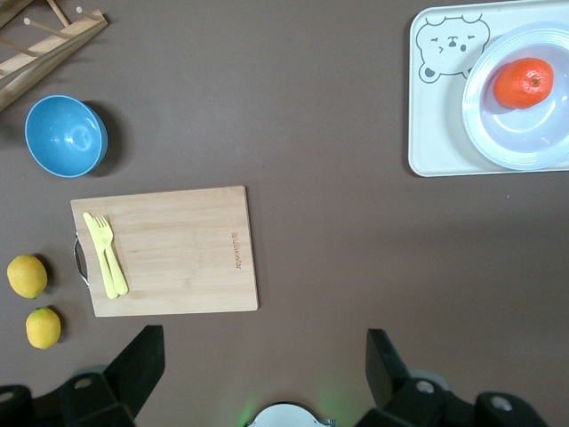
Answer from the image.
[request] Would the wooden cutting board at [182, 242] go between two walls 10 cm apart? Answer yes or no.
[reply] no
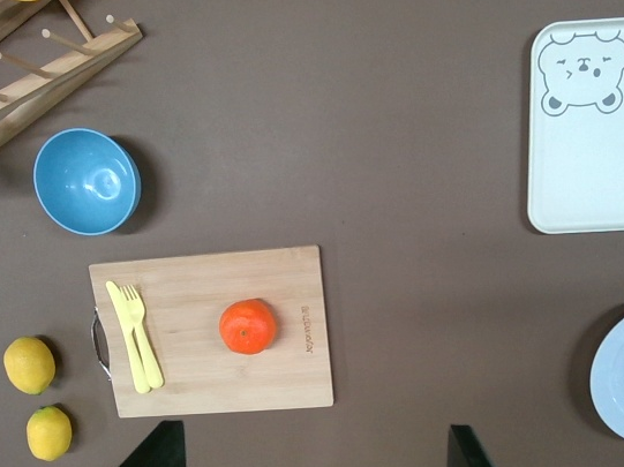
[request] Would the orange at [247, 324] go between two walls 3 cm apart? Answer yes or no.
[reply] no
